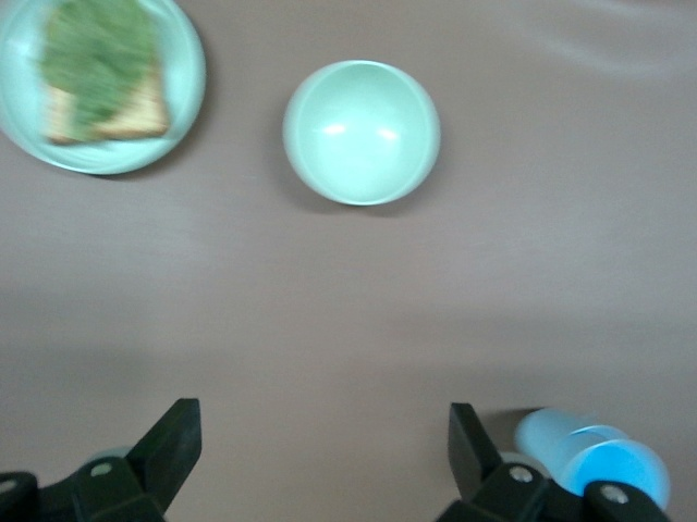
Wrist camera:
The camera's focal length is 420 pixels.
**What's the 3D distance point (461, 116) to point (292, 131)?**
Around 184mm, point to point.

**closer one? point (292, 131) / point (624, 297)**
Looks like point (292, 131).

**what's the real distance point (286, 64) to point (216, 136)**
They're about 105mm apart.

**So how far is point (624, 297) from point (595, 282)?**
Estimated: 38mm.

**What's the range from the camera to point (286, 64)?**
Estimated at 439mm.

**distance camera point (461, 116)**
Point (461, 116) sits about 448mm away.

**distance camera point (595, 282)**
457mm, roughly.

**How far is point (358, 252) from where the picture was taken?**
The camera is 442mm from point (358, 252).

